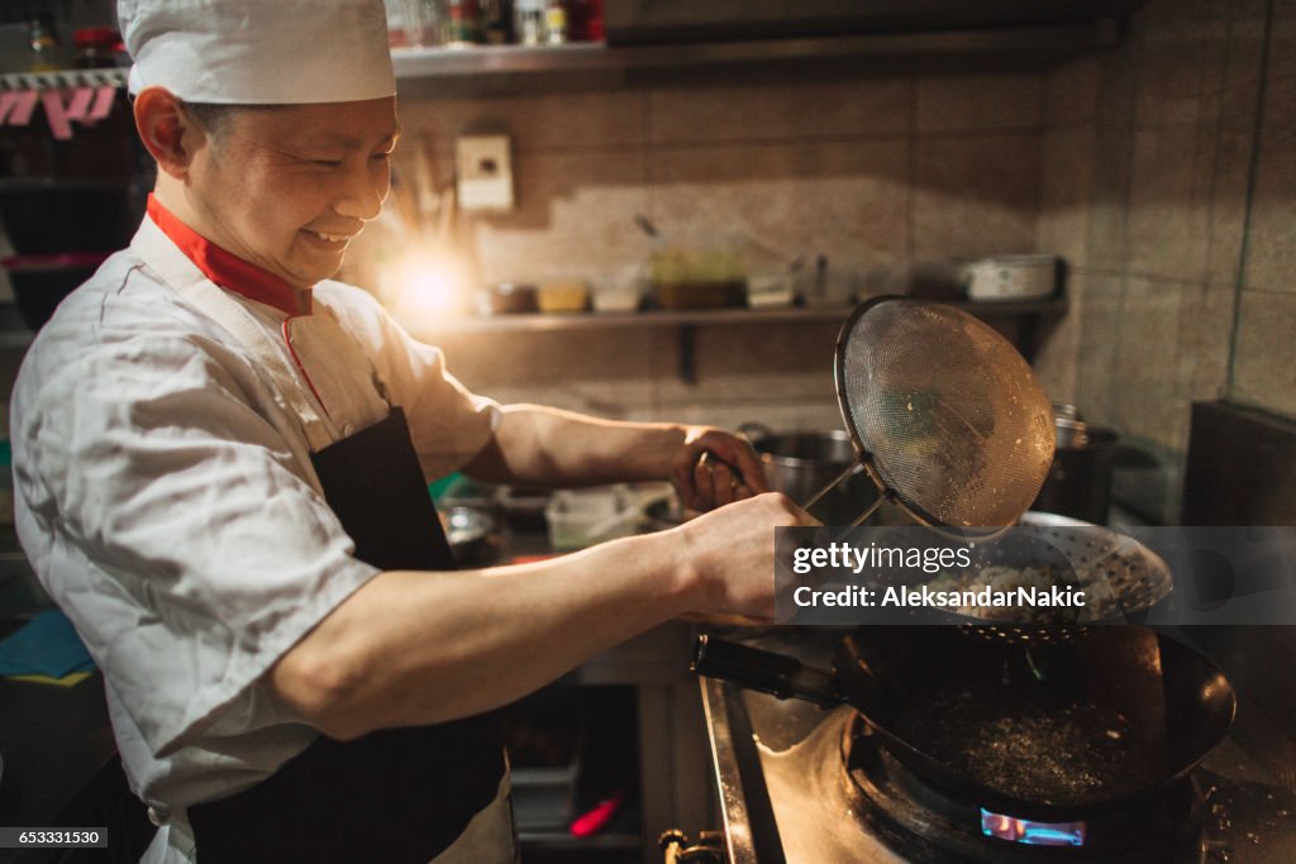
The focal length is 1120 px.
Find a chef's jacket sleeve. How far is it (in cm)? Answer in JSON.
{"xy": [174, 526], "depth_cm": 79.9}
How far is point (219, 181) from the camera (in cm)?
93.2
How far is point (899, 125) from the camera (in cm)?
185.7
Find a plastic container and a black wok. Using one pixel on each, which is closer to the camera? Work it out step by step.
Plastic container: pixel (590, 516), depth ~ 172.8 cm
Black wok: pixel (1013, 709), depth ~ 119.8 cm
Comparison: 119.8 < 172.8
Closer: black wok
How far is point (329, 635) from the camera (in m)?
0.796
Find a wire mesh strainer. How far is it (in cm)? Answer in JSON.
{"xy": [940, 414], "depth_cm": 104.4}
